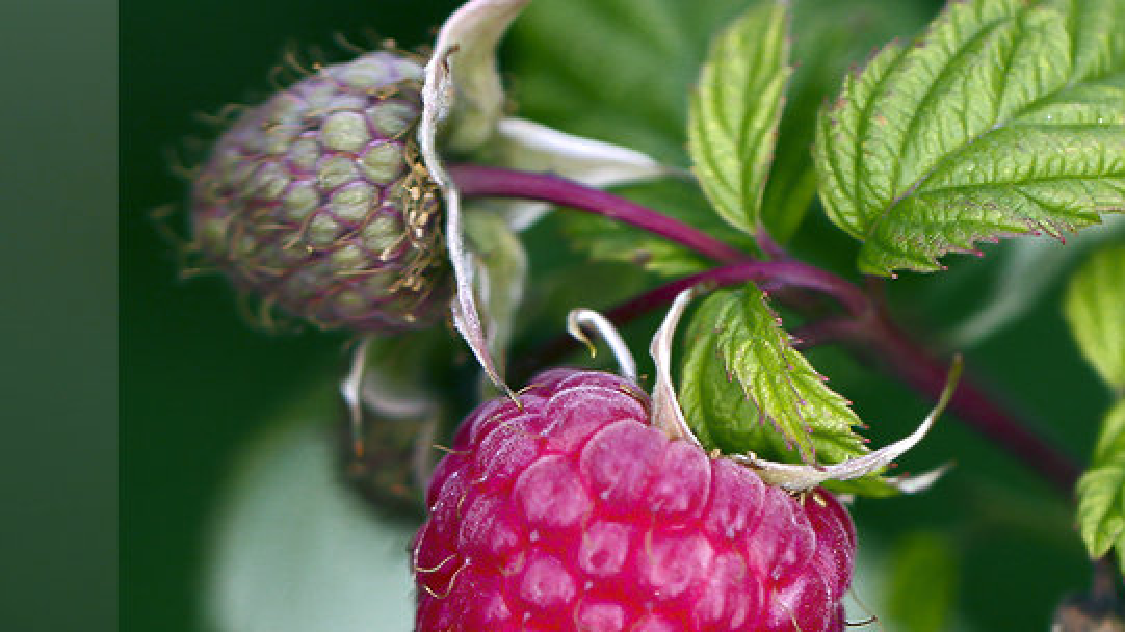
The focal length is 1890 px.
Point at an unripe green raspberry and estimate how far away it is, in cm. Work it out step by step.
Location: (329, 200)
Edges: (321, 67), (335, 325)
Size in pixels = √((335 - 321)² + (325 - 67)²) = 258 px
Actual size ≈ 1.2 cm
Depth = focal length × actual size / size in pixels = 1890 × 1.2 / 258 = 8.8 cm
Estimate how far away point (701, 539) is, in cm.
8.5
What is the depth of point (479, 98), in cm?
9.1
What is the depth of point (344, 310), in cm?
8.7
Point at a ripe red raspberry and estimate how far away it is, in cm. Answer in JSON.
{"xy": [614, 599], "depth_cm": 8.5}
